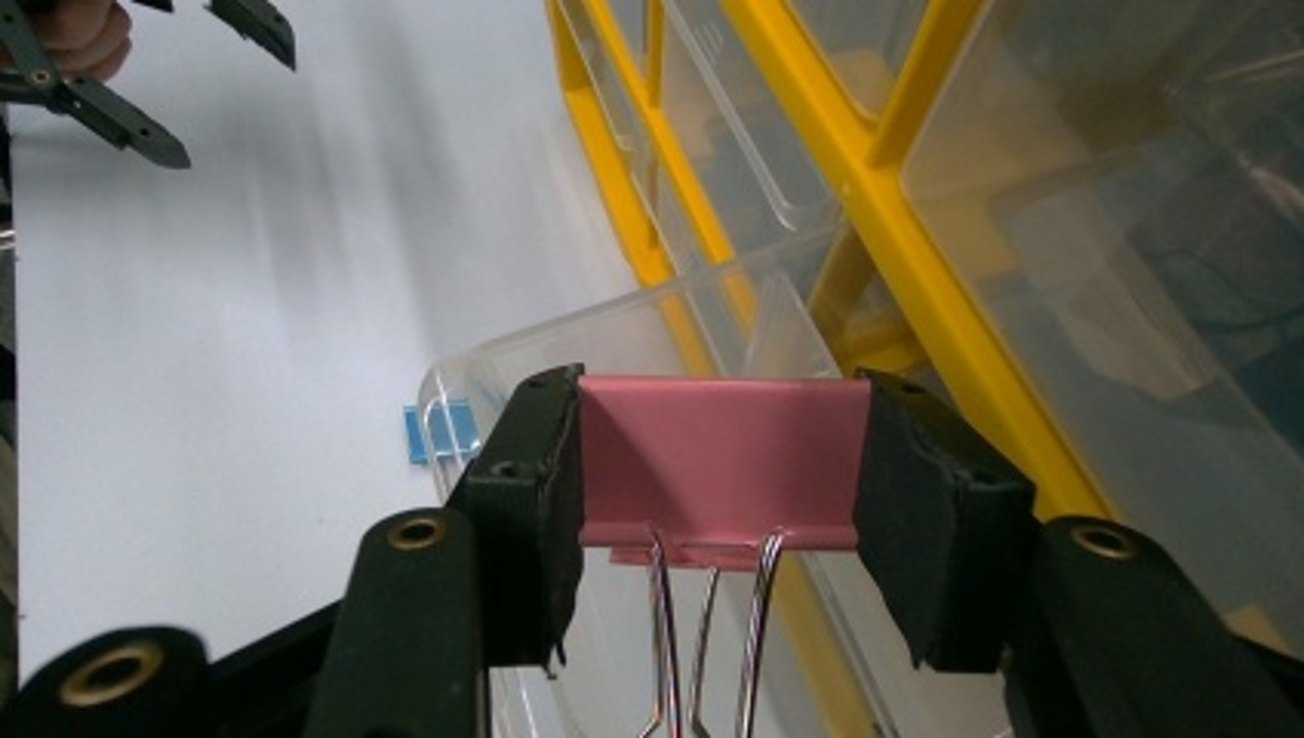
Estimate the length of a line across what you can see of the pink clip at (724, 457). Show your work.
Real size ≈ 2.6 cm
Endpoints: (723, 566), (726, 382)
Apparent size = √((726 - 723)² + (566 - 382)²) = 184 px
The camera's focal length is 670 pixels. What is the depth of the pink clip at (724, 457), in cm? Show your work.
Depth = focal length × real size / apparent size = 670 × 2.6 / 184 = 9.5 cm
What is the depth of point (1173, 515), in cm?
9.2
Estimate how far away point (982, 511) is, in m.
0.069
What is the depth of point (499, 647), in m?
0.074
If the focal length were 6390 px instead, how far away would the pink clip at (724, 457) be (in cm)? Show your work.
Depth = focal length × real size / apparent size = 6390 × 2.6 / 184 = 90.3 cm
